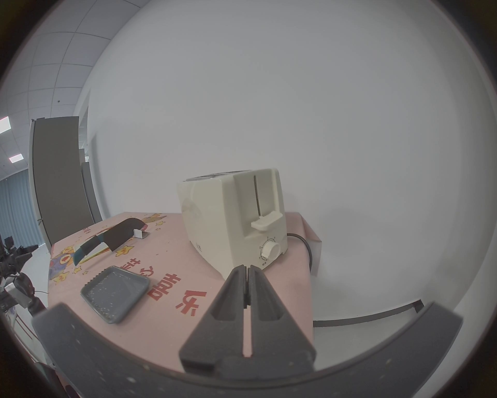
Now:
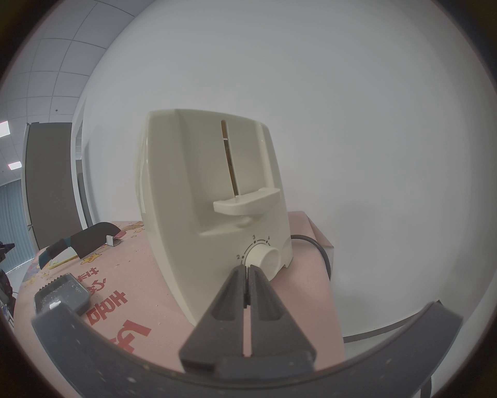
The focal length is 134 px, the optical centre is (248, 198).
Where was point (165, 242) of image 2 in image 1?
[231, 242]
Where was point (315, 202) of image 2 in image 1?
[308, 206]
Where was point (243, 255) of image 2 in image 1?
[262, 246]
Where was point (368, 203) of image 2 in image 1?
[351, 210]
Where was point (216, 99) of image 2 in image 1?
[230, 113]
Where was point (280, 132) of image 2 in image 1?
[285, 148]
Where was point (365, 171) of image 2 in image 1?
[351, 185]
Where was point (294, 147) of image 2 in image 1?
[295, 162]
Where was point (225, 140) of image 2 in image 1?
[255, 187]
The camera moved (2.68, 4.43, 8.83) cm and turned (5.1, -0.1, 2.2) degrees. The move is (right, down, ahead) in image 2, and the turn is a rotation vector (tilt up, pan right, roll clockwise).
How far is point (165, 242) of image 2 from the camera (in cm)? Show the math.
Same point in image 1: (231, 242)
Lens distortion: too large to triangulate
Depth ≈ 6.3 cm
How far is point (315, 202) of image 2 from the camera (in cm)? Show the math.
Same point in image 1: (308, 206)
Lens distortion: small
Without the rotation = (308, 206) rotated by (-5.1, 0.1, -2.2) degrees = (309, 216)
Parallax in y = 216 - 202 = 14 px
Pixels from centre = 216 - 198 = 18 px
Depth = (focal length × move down - pixels from centre × move ahead) / parallax = (134 × 4.43 - 18 × 8.83) / 14 = (593.62 - 158.94) / 14 = 434.68 / 14 = 31.0 cm
